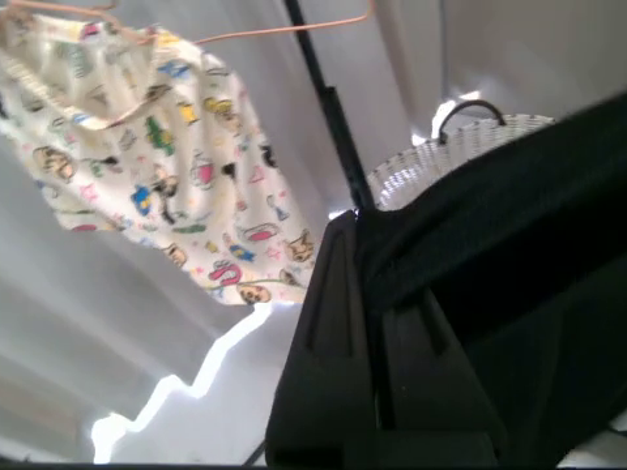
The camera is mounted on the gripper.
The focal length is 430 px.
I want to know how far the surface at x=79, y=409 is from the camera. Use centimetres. 122.3
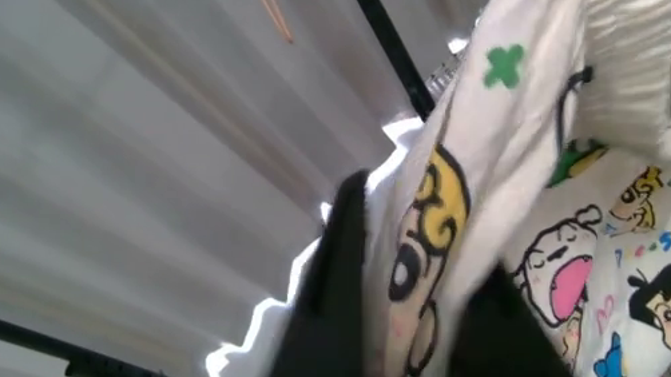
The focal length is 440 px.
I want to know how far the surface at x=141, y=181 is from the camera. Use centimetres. 104.1
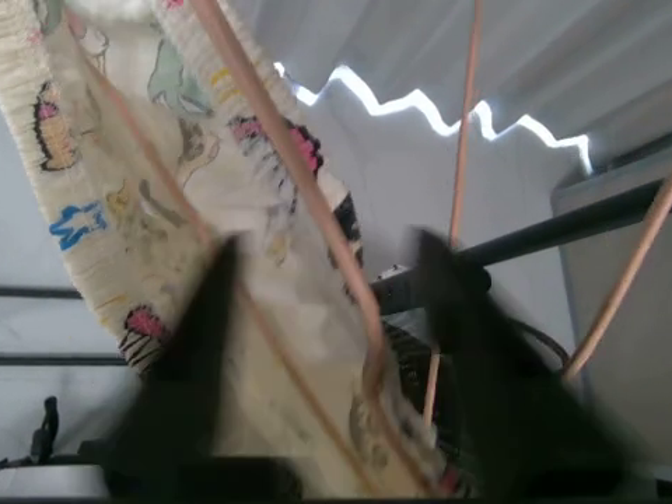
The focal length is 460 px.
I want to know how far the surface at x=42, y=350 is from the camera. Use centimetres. 88.5
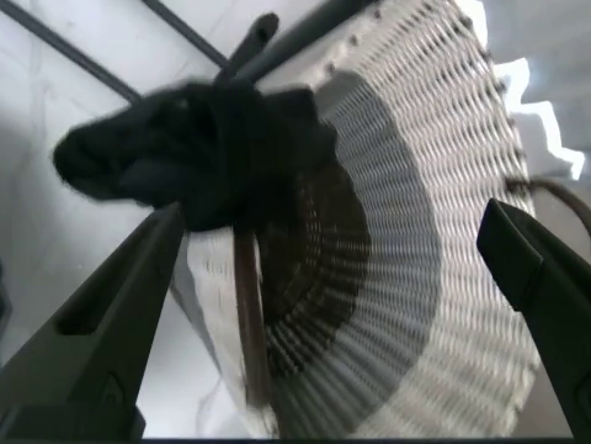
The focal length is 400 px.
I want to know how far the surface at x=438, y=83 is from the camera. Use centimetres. 42.7
